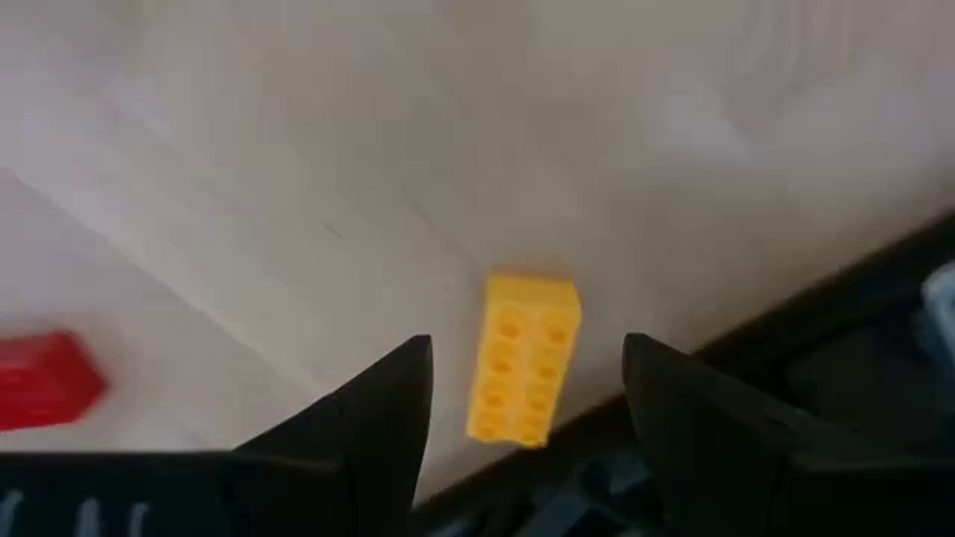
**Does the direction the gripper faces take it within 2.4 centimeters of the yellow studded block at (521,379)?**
No.

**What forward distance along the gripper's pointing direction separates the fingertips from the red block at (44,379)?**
5.9 centimeters.

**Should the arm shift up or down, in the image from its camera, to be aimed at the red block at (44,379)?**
Down.

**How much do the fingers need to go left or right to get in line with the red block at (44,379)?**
17.5 centimeters to the left.

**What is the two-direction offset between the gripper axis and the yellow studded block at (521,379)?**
0.5 centimeters to the right, 4.2 centimeters down.

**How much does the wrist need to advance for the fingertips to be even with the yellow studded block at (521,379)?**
5.3 centimeters.

